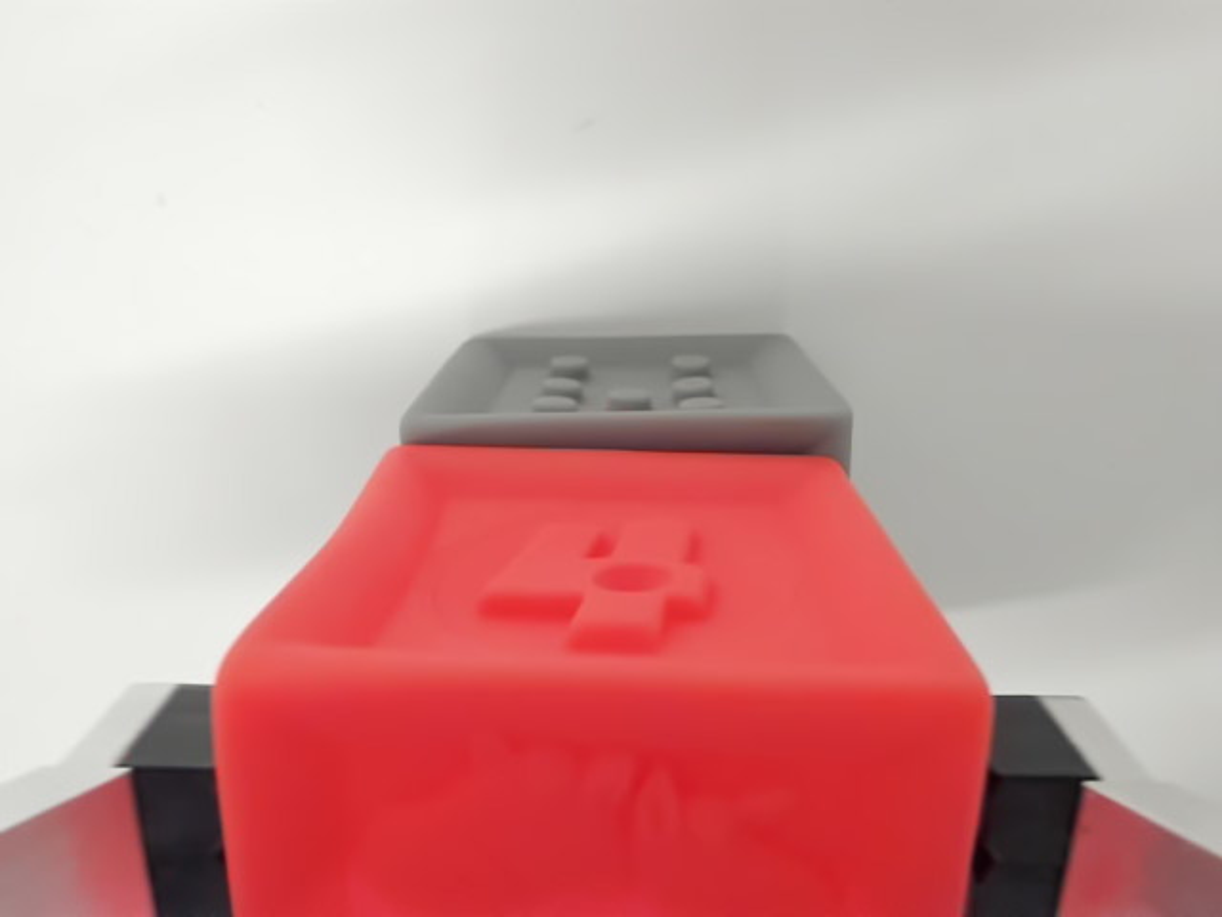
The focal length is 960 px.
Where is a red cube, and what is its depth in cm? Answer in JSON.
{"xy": [562, 682], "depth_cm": 7.1}
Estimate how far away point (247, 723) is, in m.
0.071
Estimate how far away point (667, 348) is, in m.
0.162
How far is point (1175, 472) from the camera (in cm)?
17.1
